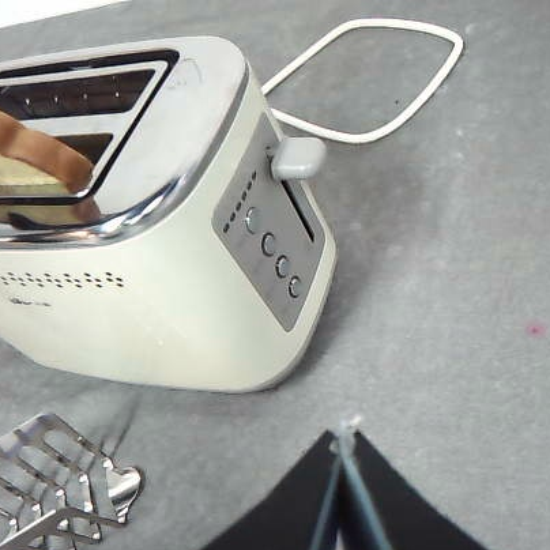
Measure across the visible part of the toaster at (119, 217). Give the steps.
Real size: about 21.6 cm
Edges: (119, 45), (119, 380)
Size in the image = 380 - 45 = 335 px
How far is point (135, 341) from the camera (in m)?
0.369
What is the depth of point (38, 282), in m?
0.331
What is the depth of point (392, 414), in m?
0.389
